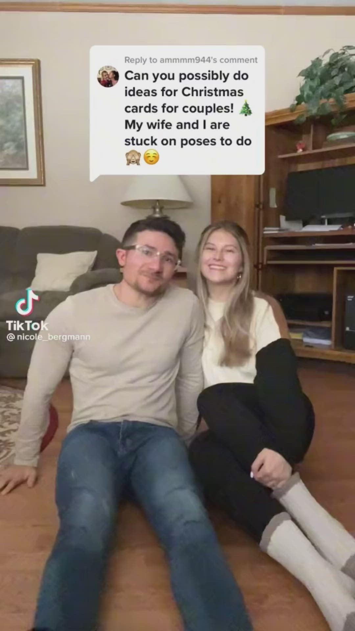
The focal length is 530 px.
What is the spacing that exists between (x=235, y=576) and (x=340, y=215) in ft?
6.14

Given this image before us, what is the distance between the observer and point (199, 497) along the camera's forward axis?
3.07 feet

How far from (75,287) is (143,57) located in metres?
1.18

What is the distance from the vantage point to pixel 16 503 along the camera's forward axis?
1209 millimetres

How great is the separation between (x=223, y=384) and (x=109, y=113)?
2.05 feet

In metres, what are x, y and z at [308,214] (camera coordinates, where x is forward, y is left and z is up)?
(2.53, -0.63, 0.48)

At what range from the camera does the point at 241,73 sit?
3.64ft

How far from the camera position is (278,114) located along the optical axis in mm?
2508

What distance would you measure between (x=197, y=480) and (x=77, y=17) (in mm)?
2550

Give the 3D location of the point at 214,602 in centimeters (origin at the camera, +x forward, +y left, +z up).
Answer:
(73, -5, -40)

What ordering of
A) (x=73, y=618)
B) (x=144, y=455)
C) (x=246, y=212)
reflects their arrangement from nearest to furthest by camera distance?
(x=73, y=618) → (x=144, y=455) → (x=246, y=212)

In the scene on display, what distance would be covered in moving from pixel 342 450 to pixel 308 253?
1.32m

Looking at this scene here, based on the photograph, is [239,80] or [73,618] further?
[239,80]

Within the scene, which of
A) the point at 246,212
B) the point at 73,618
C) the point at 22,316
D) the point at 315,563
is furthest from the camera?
the point at 246,212

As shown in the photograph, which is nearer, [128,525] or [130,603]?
[130,603]

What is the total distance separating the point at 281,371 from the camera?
3.58 ft

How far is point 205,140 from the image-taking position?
111 centimetres

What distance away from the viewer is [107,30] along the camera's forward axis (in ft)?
9.03

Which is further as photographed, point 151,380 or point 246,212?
point 246,212

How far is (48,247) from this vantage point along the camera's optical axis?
268 centimetres

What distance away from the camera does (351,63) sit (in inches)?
91.4

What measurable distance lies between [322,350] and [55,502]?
162 cm

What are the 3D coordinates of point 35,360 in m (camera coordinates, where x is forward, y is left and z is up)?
(1.09, 0.30, -0.09)
